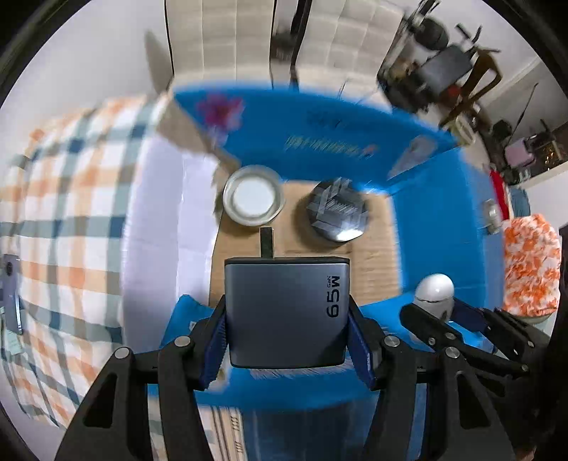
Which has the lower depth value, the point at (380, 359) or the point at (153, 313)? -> The point at (380, 359).
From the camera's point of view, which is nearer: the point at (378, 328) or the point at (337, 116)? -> The point at (378, 328).
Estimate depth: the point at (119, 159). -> Approximately 22.6 centimeters.
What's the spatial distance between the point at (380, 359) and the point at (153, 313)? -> Approximately 17.6 centimeters.
